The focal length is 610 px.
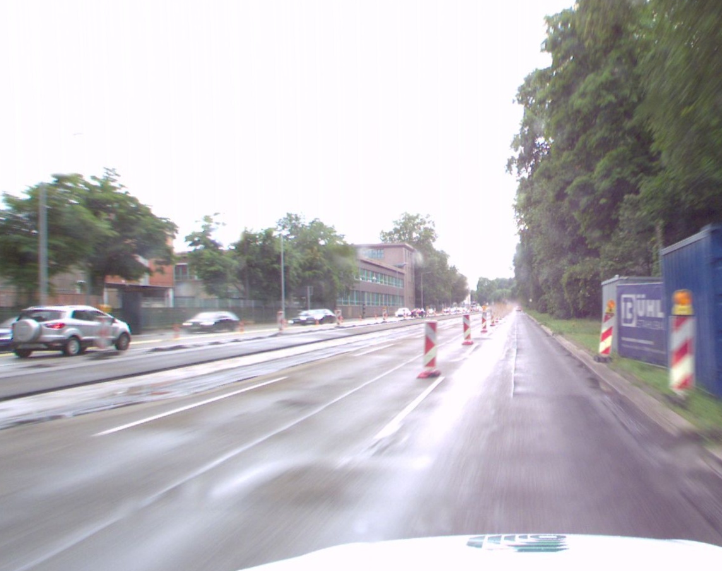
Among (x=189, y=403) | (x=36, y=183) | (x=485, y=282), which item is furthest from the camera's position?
(x=36, y=183)

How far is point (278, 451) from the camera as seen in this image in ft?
22.9

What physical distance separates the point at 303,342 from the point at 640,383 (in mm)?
18874

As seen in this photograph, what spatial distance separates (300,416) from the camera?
9.13 m

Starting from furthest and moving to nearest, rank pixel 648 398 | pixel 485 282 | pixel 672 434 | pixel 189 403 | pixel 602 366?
pixel 485 282, pixel 602 366, pixel 189 403, pixel 648 398, pixel 672 434

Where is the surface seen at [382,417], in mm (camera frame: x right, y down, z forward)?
(371, 1834, 8728)

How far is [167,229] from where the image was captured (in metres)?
46.5

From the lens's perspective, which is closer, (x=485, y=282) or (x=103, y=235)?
(x=485, y=282)

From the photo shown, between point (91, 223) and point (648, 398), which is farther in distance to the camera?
point (91, 223)

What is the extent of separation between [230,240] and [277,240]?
4.52m

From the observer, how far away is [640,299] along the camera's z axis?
42.7 ft

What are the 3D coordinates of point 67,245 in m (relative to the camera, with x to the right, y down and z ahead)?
(-15.79, -2.17, 39.81)

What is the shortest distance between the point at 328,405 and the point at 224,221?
57.3 metres

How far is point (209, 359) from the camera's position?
19765 mm

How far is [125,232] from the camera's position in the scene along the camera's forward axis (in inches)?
1739

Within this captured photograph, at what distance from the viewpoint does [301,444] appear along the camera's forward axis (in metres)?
7.27

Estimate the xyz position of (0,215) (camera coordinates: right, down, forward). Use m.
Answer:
(-18.49, -3.66, 38.72)

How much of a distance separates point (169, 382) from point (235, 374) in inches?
73.6

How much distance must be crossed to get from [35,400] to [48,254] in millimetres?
27784

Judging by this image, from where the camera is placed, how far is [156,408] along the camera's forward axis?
10314 mm

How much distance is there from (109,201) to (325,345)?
24.2 meters

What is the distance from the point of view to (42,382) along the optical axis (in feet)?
47.5
